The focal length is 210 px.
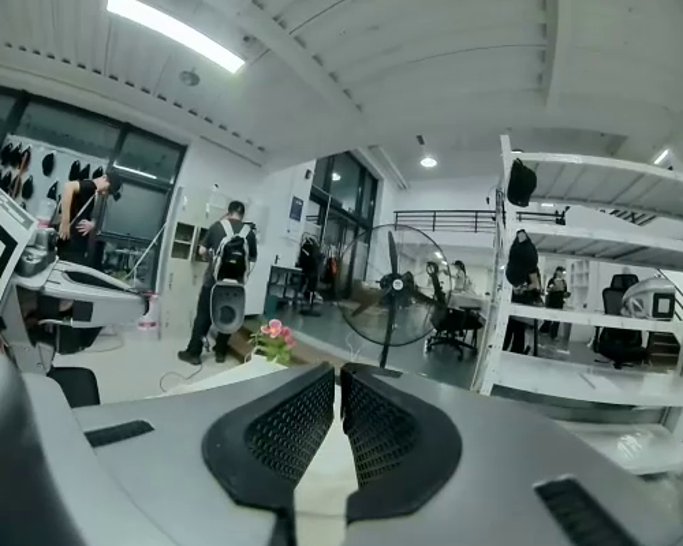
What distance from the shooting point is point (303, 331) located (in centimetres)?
262.4

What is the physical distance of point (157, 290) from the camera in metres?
2.139

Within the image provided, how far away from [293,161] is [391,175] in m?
5.011

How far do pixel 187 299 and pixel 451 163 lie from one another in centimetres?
742.1

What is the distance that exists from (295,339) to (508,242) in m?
2.321

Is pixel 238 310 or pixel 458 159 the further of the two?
pixel 458 159

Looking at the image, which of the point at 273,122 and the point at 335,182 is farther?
the point at 335,182

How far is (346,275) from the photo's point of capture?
1358mm

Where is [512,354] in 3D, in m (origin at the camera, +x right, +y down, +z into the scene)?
(1.252, 0.606, 1.214)

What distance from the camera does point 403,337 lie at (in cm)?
132.6

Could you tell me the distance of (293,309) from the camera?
3.742 metres

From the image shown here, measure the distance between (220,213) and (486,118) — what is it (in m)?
3.092

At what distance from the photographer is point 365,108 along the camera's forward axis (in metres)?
1.881

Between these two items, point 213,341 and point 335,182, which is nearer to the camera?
point 213,341

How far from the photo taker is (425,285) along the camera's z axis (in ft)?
4.370

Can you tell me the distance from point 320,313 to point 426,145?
538.1cm

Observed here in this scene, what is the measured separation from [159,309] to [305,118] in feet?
9.262

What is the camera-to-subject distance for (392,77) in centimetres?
140.5

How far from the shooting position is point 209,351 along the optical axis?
1.937m

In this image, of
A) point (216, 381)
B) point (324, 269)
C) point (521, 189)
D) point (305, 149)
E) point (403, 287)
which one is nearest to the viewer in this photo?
point (216, 381)

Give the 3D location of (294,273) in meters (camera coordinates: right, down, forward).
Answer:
(-0.891, 0.017, 3.846)

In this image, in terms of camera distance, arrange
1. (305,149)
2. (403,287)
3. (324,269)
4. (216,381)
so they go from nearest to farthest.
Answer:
1. (216,381)
2. (403,287)
3. (305,149)
4. (324,269)

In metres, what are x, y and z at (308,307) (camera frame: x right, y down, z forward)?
(-0.646, 0.679, 3.948)
